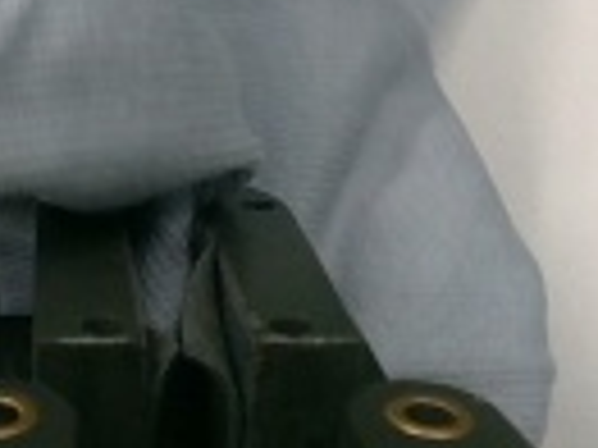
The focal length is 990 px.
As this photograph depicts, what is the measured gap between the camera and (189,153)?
10.3 cm

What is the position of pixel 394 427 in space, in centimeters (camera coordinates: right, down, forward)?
(0.7, 1.5, 7.6)

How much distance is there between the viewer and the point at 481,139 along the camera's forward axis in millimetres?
163

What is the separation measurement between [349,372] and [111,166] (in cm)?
3.3

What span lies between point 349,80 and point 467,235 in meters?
0.025

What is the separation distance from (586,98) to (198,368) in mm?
95

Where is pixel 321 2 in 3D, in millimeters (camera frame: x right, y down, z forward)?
(2, -29, 136)

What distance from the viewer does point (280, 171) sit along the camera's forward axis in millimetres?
125

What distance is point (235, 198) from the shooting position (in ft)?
0.357

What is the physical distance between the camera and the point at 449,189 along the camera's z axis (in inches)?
5.34

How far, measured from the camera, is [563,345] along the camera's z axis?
14.0cm

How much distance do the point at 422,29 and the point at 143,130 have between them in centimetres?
7.9

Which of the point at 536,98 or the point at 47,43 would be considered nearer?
the point at 47,43

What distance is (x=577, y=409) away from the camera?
136 millimetres

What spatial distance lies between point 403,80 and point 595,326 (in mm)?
42

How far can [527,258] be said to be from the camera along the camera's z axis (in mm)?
144

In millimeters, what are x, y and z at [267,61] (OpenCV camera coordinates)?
(-5, -20, 127)

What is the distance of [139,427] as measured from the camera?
8.2cm
